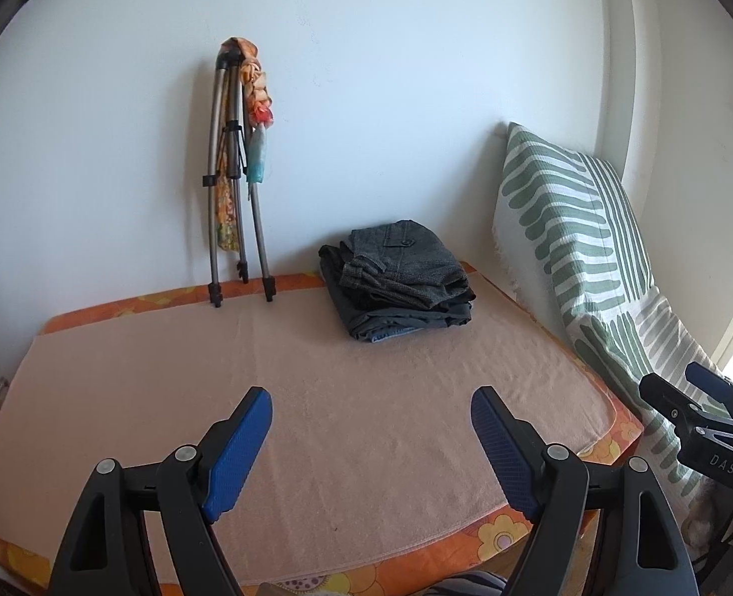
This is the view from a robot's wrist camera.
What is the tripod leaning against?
The tripod is leaning against the wall.
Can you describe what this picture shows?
A folded tripod with colourful fabric hung on it and a pile of dark folded clothes rest on a pinkish cover with a floral orange border, with a green and white patterned cloth to the right and dark gripper fingers with blue pads in front.
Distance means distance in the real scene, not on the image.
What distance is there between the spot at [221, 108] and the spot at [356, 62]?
Straight line: 11.1 inches.
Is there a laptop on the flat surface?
No, there is no laptop on it.
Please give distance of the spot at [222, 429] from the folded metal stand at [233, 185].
roughly 21.0 inches
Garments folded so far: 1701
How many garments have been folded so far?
So far, 1701 garments have been folded.
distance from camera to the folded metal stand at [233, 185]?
Depth: 20.0 inches.
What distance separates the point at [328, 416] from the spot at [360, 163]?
Just about 19.6 inches.
